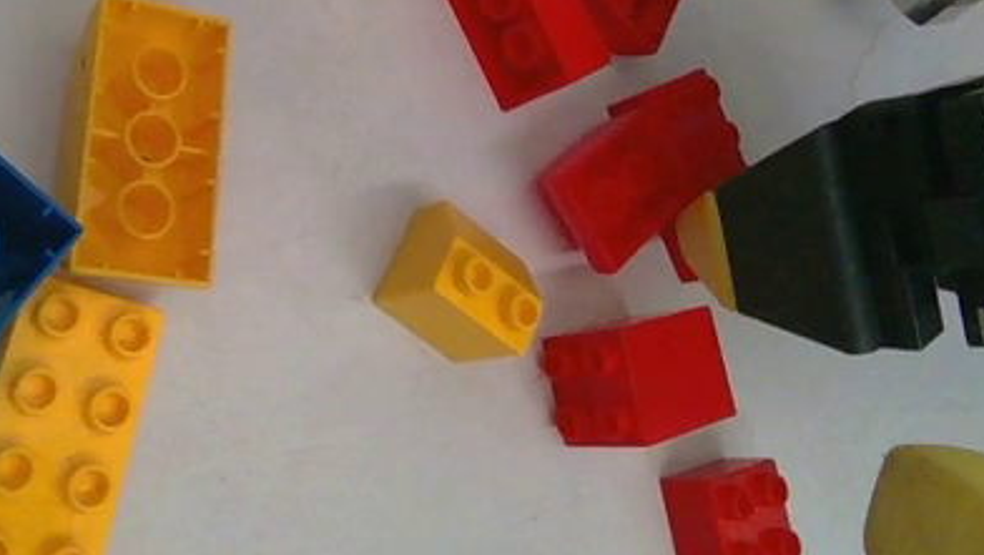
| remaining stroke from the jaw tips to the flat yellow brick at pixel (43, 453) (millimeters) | 83 |
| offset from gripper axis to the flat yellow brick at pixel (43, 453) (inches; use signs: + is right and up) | [-2.6, -2.9] |
